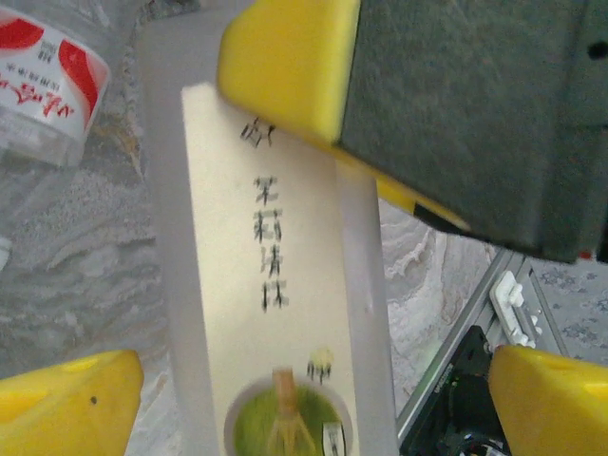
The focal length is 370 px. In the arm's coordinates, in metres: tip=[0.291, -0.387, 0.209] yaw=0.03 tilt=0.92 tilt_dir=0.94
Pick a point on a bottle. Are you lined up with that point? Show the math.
Bottle: at (60, 45)
Spot straight below the gripper: (313, 368)
Gap right in the image ≈ -0.062 m
Gap up in the image ≈ 0.143 m
Image right, in the arm's axes = (cos(yaw), sin(yaw)) = (cos(0.03), sin(0.03)) = (1.000, 0.030)
Image up, in the arm's axes = (-sin(yaw), cos(yaw)) = (-0.030, 1.000)
Move = gap right × image right + gap up × image up = -0.062 × (1.000, 0.030) + 0.143 × (-0.030, 1.000) = (-0.066, 0.141) m
New position = tip + move = (0.291, -0.387) + (-0.066, 0.141) = (0.225, -0.246) m
Distance to move = √((-0.066)² + 0.141²) = 0.156 m
Lined up (within 0.02 m)? 0.156 ≥ 0.02, so no
